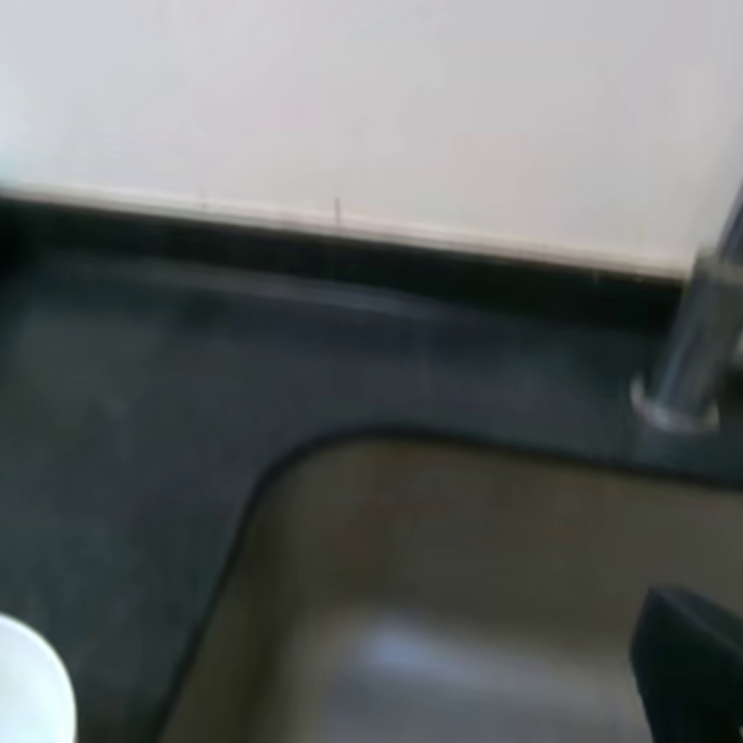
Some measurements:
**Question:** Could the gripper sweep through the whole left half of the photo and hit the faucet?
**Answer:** No.

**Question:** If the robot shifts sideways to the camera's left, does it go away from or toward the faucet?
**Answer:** Away from.

